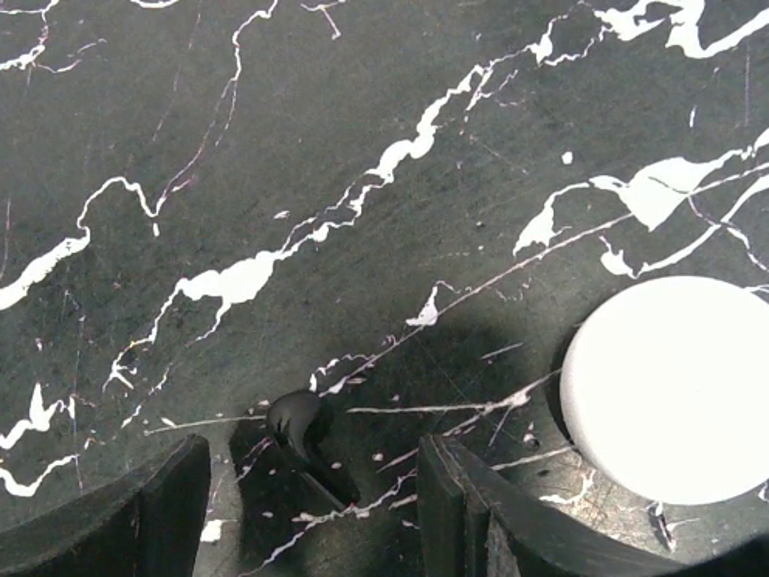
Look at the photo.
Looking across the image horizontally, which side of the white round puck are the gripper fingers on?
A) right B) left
B) left
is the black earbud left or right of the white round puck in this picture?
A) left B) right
A) left
